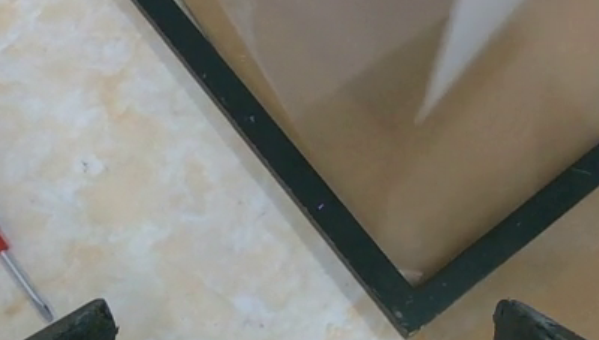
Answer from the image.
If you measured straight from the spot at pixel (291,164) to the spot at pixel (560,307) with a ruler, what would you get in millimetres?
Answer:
Close to 188 millimetres.
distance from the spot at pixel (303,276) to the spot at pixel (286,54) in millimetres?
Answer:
Looks like 154 millimetres.
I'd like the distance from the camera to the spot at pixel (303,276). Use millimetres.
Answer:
Looks like 404 millimetres.
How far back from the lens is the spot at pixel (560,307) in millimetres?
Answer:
Roughly 390 millimetres from the viewpoint.
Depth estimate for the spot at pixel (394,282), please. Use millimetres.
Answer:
It's roughly 376 millimetres from the lens.
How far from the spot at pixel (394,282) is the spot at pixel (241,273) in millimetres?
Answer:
Roughly 97 millimetres.
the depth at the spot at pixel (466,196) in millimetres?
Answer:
It's roughly 415 millimetres from the lens.
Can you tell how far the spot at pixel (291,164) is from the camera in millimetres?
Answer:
Maybe 404 millimetres.
